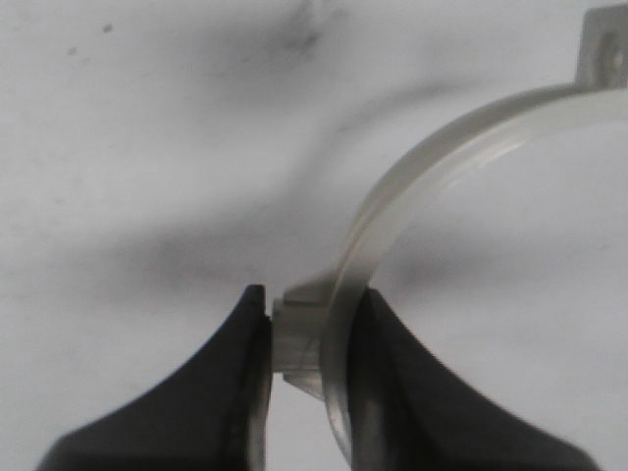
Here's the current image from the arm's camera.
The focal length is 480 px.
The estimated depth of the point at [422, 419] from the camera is 6.9cm.
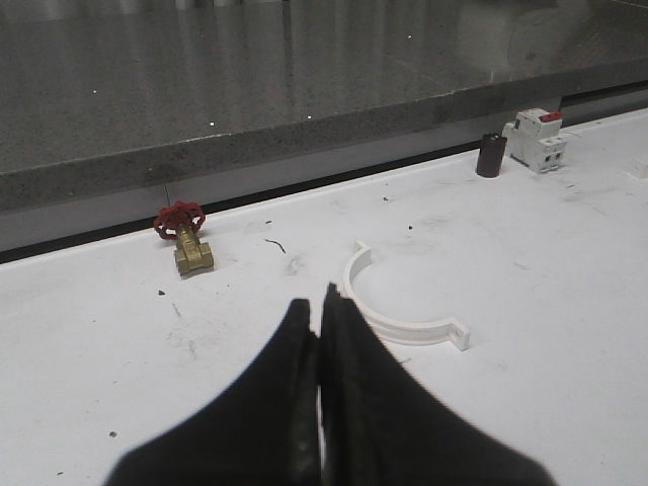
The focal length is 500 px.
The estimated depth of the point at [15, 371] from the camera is 39.6cm.
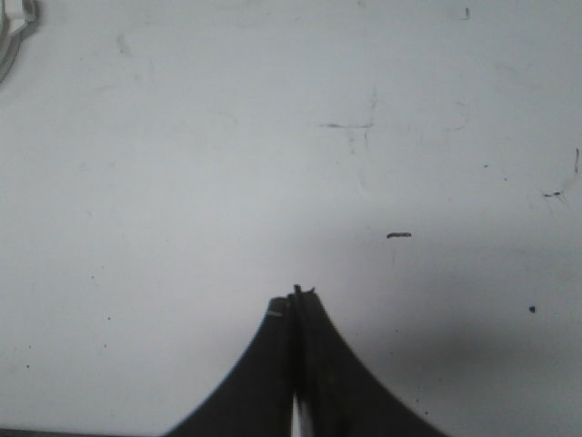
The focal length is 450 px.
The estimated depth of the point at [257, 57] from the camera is 29.9cm.
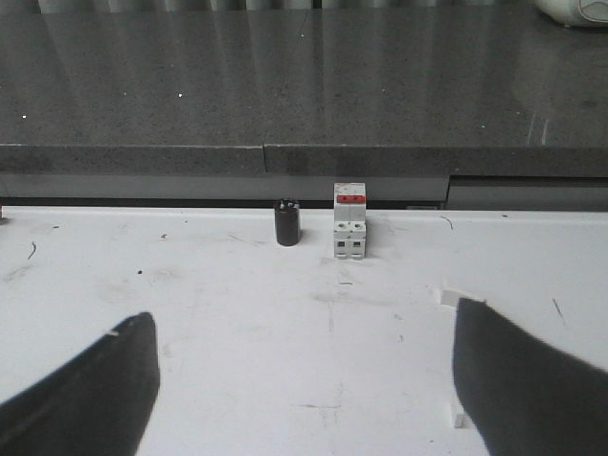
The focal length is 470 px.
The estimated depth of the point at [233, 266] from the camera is 54.4cm.
